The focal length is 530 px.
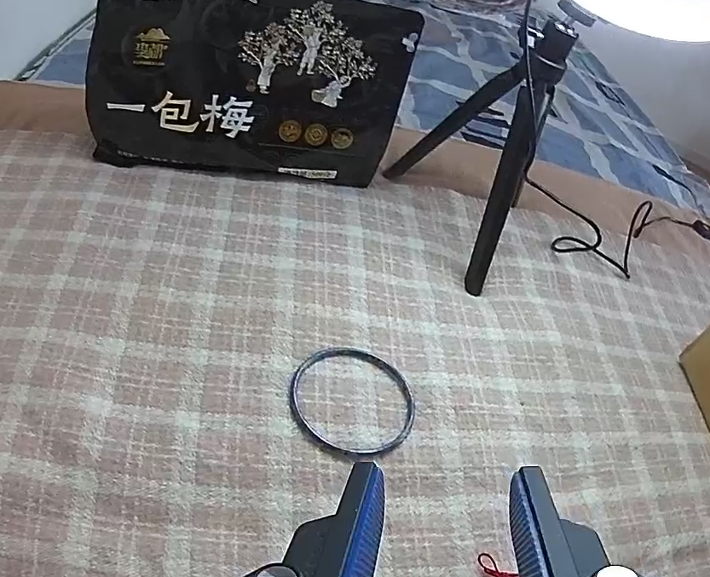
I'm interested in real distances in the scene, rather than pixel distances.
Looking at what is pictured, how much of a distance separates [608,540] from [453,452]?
0.110m

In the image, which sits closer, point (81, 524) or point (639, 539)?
point (81, 524)

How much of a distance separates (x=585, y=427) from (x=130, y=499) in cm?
27.5

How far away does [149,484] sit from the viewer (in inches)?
8.84

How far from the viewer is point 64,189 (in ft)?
1.113

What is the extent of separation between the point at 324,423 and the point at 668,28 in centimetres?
33.4

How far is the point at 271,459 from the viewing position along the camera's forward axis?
9.85 inches

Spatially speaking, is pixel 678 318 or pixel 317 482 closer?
pixel 317 482

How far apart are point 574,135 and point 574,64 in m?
0.445

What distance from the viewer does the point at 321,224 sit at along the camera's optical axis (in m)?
0.380

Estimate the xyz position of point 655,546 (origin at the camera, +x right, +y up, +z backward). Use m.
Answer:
(0.183, -0.159, -0.256)

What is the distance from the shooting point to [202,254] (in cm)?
33.4

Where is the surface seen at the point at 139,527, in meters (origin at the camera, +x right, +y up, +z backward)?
(-0.104, -0.105, -0.209)

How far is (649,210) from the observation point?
21.76 inches

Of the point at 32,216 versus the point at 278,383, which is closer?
the point at 278,383

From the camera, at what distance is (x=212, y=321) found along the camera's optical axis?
298mm

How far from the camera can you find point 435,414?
0.961 feet

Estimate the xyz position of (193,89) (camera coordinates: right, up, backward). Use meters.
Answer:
(-0.118, 0.142, -0.345)

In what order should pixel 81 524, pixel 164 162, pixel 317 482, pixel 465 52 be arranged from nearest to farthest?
pixel 81 524
pixel 317 482
pixel 164 162
pixel 465 52

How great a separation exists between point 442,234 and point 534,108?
12.4cm

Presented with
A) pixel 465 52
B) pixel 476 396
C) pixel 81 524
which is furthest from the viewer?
pixel 465 52

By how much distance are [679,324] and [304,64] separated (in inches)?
15.50

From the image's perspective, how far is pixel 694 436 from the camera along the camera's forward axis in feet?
1.072
